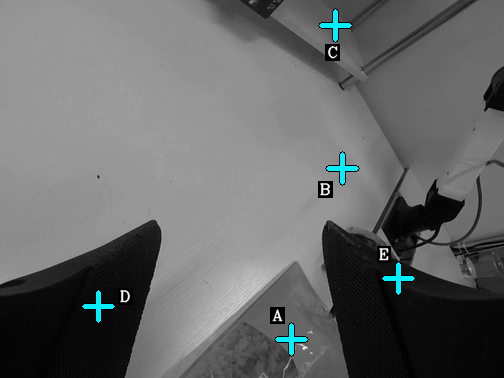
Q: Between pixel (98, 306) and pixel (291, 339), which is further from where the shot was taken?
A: Pixel (291, 339)
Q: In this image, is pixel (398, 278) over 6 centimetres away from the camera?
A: Yes
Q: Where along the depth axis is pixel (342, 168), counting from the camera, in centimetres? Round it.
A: Approximately 67 centimetres
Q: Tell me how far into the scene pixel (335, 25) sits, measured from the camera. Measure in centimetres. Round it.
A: Approximately 79 centimetres
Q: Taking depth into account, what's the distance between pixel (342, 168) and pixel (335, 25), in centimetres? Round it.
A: Approximately 39 centimetres
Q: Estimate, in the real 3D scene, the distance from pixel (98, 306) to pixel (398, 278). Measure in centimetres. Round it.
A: Approximately 9 centimetres
